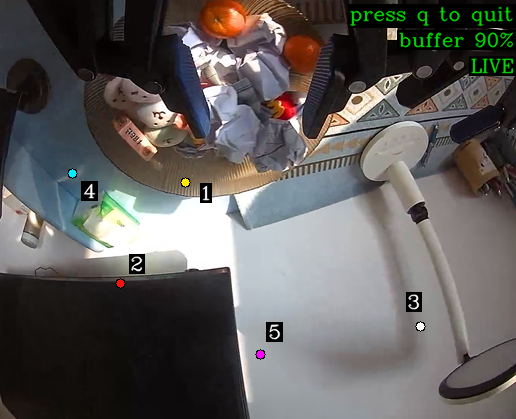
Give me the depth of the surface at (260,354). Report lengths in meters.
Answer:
0.367 metres
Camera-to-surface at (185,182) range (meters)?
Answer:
0.320 metres
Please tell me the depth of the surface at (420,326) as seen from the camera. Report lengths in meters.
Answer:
0.327 metres
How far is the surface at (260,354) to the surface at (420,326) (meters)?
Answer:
0.303 metres
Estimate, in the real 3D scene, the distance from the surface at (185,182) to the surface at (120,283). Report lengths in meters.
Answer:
0.227 metres
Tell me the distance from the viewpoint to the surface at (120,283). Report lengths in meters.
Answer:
0.357 metres
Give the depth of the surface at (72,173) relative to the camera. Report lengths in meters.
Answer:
0.342 metres
